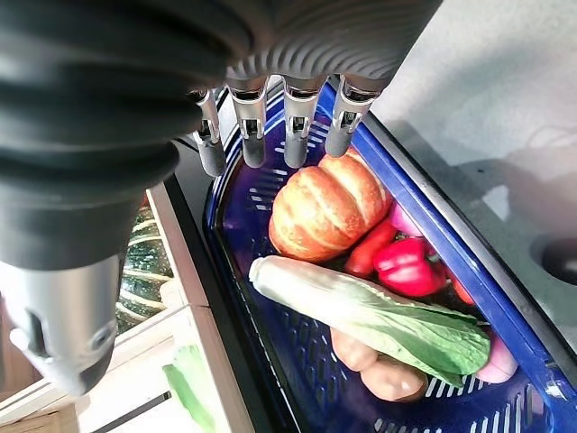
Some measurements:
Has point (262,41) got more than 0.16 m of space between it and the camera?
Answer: No.
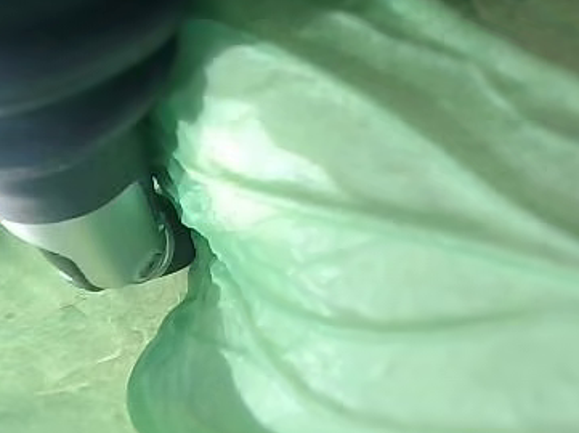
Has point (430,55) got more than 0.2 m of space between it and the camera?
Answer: No.
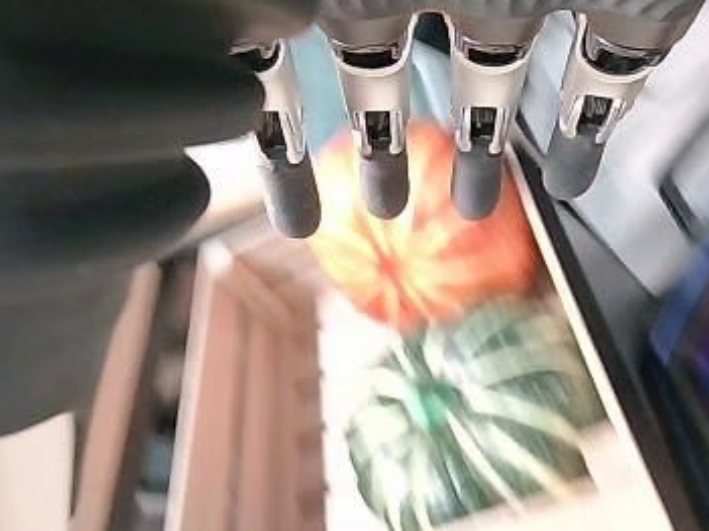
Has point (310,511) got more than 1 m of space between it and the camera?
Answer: No.
